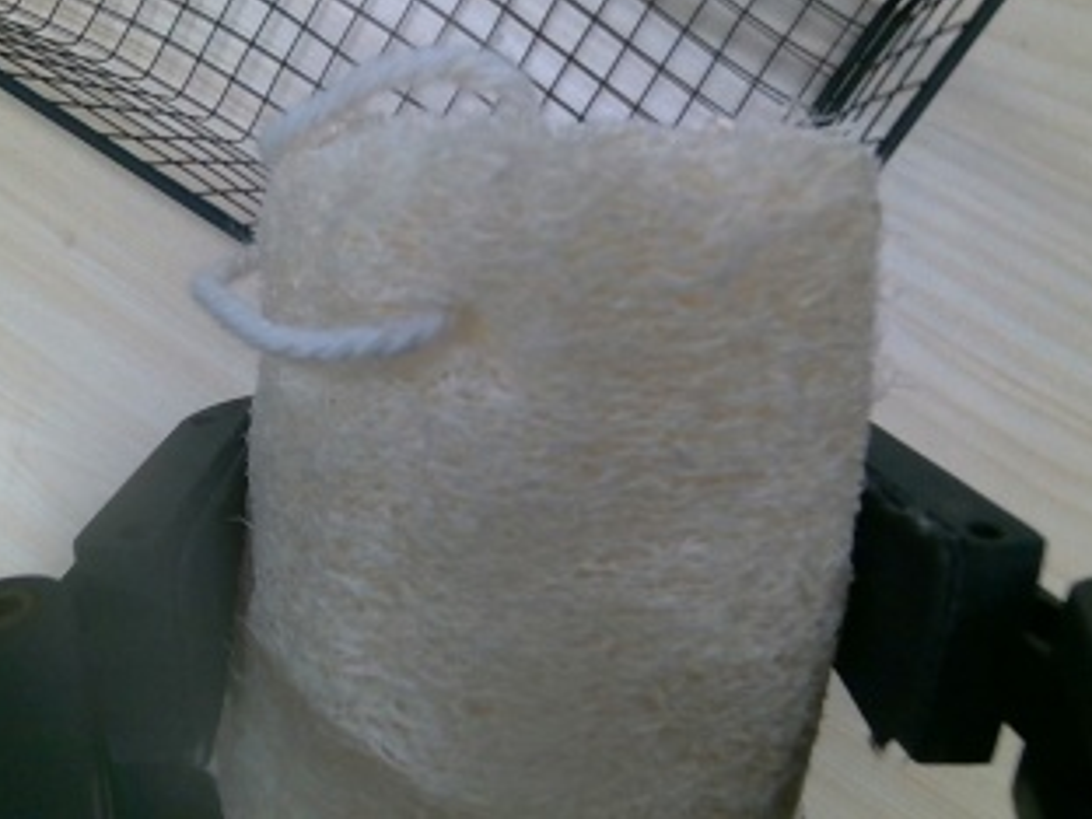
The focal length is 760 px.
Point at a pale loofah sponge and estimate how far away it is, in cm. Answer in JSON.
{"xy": [554, 491], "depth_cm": 6.1}
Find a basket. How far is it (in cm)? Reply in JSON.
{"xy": [162, 61], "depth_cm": 25.1}
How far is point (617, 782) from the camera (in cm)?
6.8
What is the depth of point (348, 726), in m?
0.07
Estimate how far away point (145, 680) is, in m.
0.07
